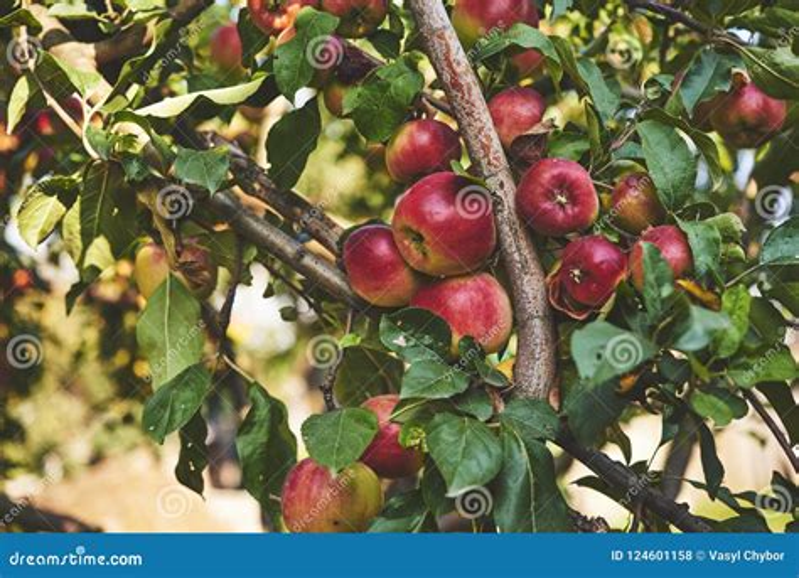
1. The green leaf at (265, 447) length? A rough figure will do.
10 cm
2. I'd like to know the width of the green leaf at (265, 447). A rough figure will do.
4 cm
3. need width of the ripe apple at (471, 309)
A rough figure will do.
7 cm
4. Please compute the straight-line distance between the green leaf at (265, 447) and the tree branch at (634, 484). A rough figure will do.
28 cm
